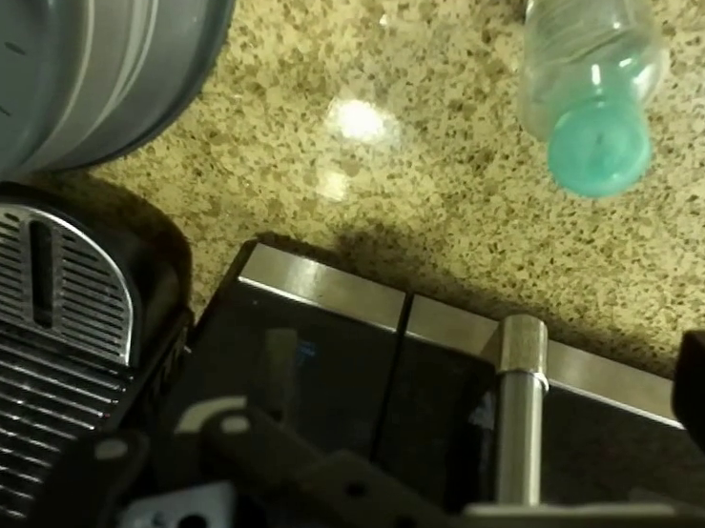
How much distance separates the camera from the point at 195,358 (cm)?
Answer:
Around 26.1 centimeters.
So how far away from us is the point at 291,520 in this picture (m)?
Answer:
Around 0.091 meters.
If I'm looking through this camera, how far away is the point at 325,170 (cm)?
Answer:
Around 31.3 centimeters.
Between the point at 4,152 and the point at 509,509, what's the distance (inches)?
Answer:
Around 8.4 inches.
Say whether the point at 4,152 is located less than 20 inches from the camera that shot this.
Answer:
Yes.
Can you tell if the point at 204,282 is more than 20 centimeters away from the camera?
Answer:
Yes.
